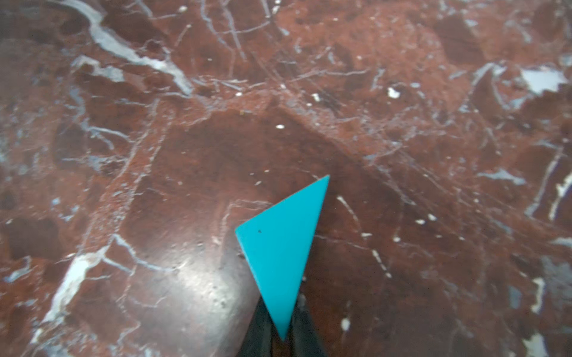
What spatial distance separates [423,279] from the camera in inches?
3.80

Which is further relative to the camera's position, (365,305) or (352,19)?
(352,19)

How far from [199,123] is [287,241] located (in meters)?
0.079

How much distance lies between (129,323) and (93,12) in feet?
0.591

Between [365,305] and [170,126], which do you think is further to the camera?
[170,126]

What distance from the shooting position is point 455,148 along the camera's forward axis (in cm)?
10.5

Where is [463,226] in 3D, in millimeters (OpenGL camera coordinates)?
(91, -21, -99)

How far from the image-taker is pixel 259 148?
112 millimetres

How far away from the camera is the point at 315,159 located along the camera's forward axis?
0.109 metres

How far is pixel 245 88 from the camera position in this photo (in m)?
0.118

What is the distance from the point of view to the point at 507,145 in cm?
10.4

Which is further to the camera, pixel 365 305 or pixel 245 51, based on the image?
pixel 245 51

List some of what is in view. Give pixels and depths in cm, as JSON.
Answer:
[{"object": "teal wedge", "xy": [281, 247], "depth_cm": 8.6}]

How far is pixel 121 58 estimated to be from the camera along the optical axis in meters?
0.126

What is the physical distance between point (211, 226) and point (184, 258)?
2.0cm

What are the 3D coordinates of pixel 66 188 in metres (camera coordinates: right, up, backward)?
(-0.121, -0.004, -0.115)

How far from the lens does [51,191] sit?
115 millimetres

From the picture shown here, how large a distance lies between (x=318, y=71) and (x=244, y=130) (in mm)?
53
